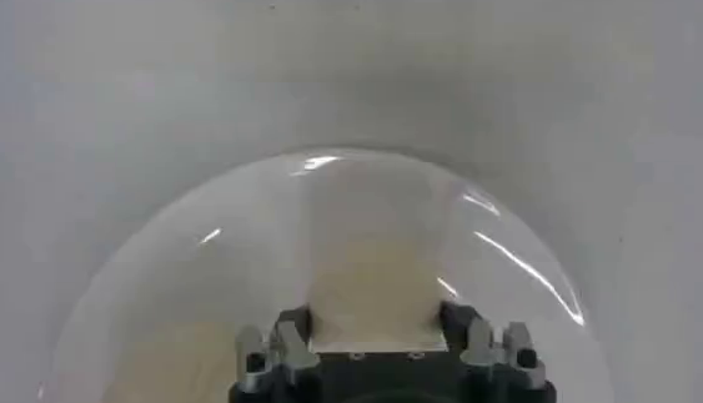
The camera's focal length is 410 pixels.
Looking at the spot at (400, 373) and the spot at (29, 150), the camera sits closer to the spot at (400, 373).
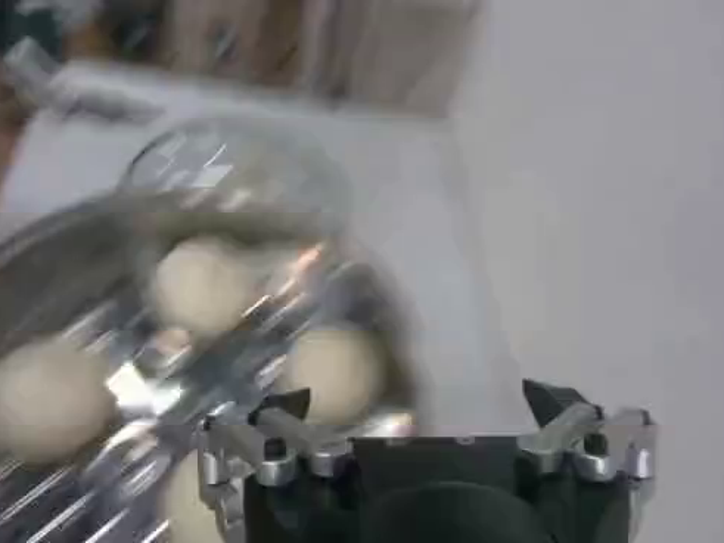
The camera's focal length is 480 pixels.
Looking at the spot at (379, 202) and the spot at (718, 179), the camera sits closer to the spot at (718, 179).
